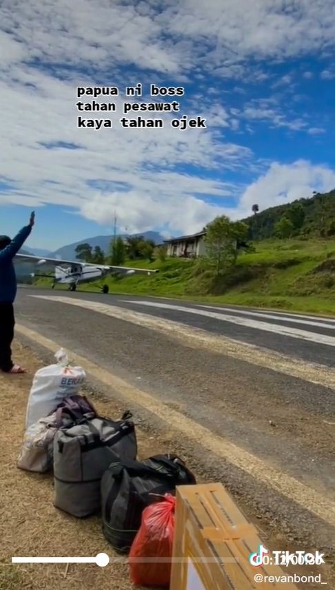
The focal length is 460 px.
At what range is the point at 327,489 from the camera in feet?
11.6

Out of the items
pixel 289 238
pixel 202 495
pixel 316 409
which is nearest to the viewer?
pixel 202 495

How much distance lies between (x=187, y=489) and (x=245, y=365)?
5.12 metres

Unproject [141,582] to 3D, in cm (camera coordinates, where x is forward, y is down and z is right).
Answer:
(241, 152, -14)

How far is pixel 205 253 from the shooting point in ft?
167

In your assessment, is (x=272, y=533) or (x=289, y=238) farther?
(x=289, y=238)

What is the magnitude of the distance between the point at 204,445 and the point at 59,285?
44.4 metres

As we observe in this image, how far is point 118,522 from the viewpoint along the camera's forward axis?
8.83 feet

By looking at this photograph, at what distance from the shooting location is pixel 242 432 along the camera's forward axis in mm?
4555

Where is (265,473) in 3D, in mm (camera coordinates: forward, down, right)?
(3684, 1445, 786)

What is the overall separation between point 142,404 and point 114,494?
7.60 feet

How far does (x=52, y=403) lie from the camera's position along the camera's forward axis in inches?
155

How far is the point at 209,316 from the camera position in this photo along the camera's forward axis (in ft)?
43.1

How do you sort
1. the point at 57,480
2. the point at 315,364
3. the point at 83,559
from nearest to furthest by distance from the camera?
the point at 83,559 < the point at 57,480 < the point at 315,364

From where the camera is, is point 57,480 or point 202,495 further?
point 57,480

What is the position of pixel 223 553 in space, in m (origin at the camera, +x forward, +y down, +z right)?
(1.77, 1.00, 0.22)

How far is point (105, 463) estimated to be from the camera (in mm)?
3047

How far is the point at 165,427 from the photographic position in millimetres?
4469

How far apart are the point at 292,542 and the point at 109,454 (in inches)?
50.5

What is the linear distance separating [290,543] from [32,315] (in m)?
9.71

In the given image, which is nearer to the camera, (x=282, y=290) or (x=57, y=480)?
(x=57, y=480)

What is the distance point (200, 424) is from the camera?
466 centimetres

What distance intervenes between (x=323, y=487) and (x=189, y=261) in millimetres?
56203
